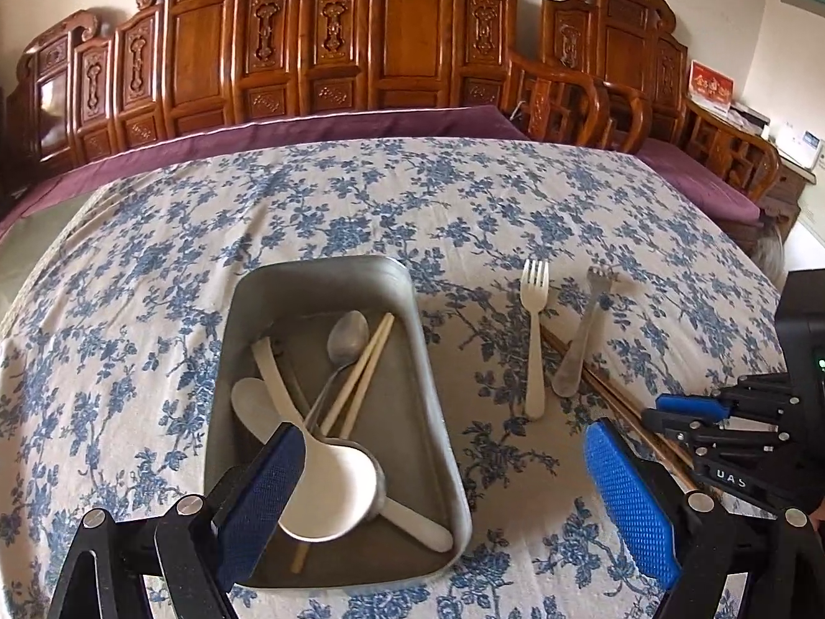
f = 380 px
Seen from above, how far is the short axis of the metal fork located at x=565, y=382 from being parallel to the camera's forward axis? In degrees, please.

58

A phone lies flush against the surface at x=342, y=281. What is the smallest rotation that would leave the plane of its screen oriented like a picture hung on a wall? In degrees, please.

8

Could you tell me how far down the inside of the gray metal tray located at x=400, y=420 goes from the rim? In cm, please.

5.0

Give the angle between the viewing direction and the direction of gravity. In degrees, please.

45

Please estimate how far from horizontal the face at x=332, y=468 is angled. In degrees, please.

15

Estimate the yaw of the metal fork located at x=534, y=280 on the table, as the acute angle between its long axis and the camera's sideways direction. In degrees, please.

75

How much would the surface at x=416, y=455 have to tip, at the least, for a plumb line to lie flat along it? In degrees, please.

89

